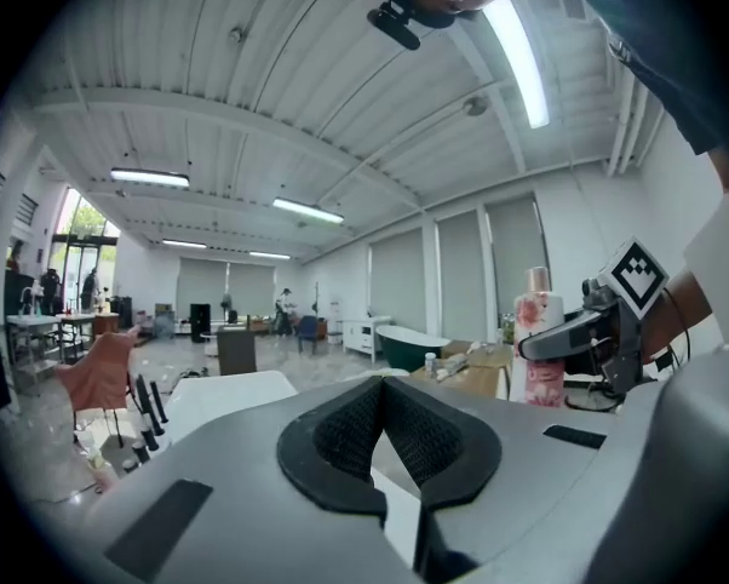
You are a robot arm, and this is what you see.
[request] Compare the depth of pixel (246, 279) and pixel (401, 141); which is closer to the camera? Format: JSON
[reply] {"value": "pixel (401, 141)"}
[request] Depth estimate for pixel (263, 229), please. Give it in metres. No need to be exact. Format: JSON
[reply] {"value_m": 4.0}
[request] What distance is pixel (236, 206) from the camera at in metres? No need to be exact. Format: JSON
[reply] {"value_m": 2.7}
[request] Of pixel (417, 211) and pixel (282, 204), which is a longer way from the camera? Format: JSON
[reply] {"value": "pixel (417, 211)"}
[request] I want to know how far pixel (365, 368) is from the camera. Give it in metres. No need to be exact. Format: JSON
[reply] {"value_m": 2.9}
